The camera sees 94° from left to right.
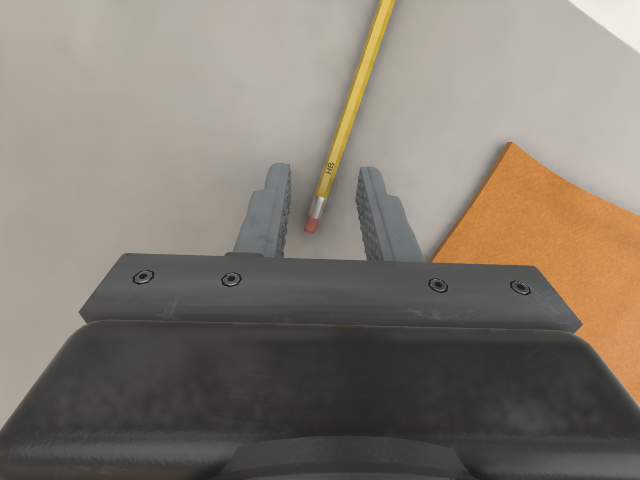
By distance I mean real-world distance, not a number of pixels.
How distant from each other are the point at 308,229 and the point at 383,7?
120 millimetres

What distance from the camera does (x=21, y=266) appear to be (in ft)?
0.614

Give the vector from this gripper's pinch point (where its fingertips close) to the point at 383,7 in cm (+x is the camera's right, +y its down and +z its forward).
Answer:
(3.0, -8.5, -1.1)

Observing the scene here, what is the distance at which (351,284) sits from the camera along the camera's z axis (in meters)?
0.073

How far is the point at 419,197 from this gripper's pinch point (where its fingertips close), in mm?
62

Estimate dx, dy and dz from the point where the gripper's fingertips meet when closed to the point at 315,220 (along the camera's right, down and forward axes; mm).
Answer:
(-5, 20, 16)

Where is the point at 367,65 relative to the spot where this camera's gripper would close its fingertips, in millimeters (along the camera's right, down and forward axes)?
(23, -60, -5)

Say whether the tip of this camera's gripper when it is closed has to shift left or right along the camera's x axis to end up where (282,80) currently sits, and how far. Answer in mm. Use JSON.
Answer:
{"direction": "left", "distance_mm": 23}

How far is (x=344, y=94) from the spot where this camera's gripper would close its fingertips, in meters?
0.051

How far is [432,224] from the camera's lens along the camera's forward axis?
7.35 inches

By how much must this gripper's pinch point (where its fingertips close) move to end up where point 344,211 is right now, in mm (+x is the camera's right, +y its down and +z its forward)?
(13, 14, 22)

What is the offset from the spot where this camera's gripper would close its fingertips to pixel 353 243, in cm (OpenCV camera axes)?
(1.9, 3.3, 2.8)

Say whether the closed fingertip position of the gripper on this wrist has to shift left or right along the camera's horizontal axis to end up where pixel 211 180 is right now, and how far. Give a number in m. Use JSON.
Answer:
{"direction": "left", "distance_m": 0.066}

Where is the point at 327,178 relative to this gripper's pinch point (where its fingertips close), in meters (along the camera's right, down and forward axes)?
(0.002, -0.004, 0.010)

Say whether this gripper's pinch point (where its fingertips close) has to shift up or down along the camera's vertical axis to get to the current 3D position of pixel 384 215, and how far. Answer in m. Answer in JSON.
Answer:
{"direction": "down", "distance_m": 0.021}

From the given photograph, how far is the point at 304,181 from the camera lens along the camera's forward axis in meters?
0.178

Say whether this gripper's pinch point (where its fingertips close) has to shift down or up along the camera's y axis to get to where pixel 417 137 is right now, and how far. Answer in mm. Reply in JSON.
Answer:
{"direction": "up", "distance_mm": 28}

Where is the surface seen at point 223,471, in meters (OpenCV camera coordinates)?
(-0.014, 0.034, 0.044)
